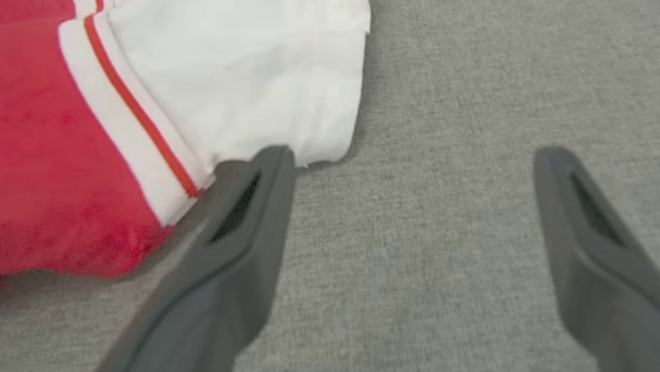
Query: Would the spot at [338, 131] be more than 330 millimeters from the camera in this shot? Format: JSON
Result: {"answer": false}
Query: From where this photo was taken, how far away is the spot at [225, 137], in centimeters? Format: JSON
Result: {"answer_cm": 20.4}
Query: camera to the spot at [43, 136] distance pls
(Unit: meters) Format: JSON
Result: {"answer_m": 0.205}
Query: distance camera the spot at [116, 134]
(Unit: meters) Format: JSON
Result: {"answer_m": 0.202}
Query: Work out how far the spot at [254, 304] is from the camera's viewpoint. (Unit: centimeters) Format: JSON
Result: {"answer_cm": 8.8}
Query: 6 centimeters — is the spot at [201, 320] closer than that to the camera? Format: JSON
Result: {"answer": false}
